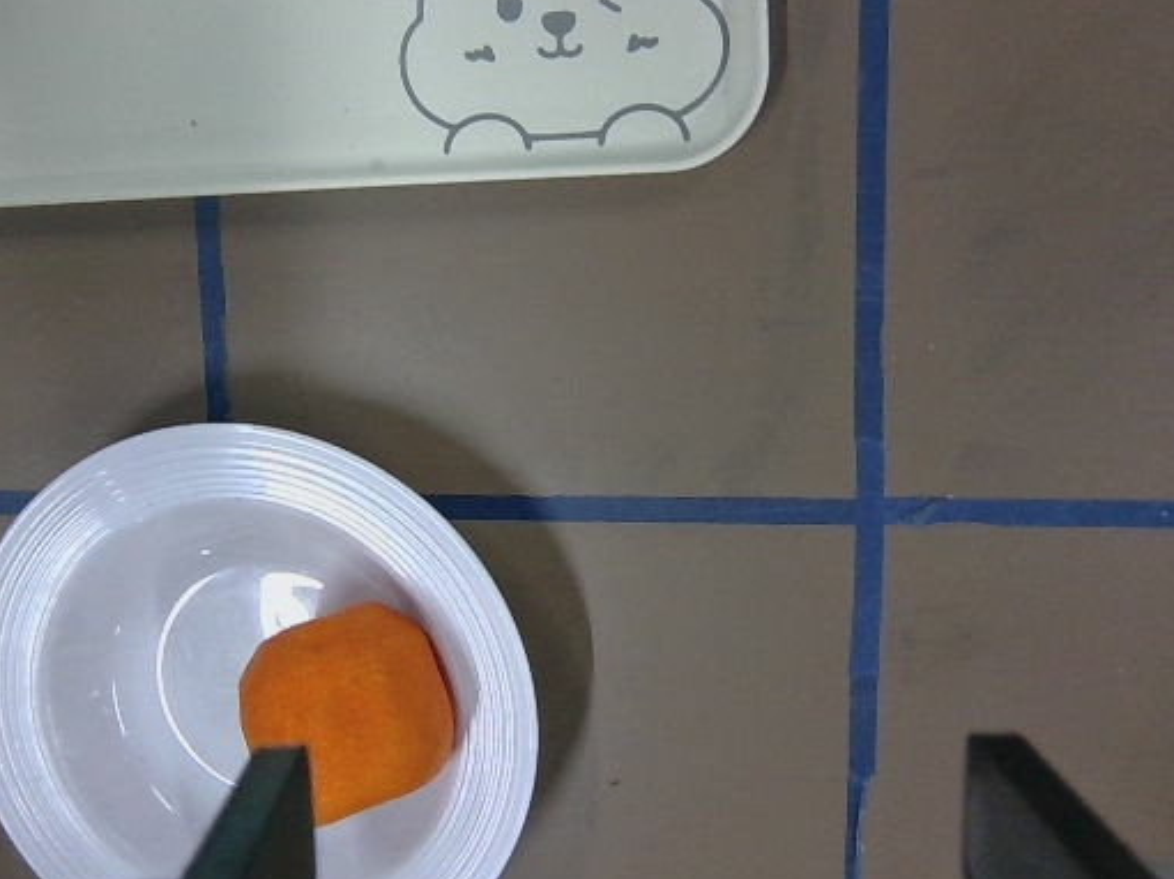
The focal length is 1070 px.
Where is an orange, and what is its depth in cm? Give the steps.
Pixel: (346, 686)
Opposite edges: (252, 748), (441, 675)
Span in pixels = √((441 - 252)² + (748 - 675)²) = 203 px
True span ≈ 6.8 cm
Distance from the camera = focal length × true span / span in pixels = 1070 × 6.8 / 203 = 35.8 cm
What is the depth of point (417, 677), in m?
0.379
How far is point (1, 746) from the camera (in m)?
0.419
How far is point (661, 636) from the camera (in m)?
0.407
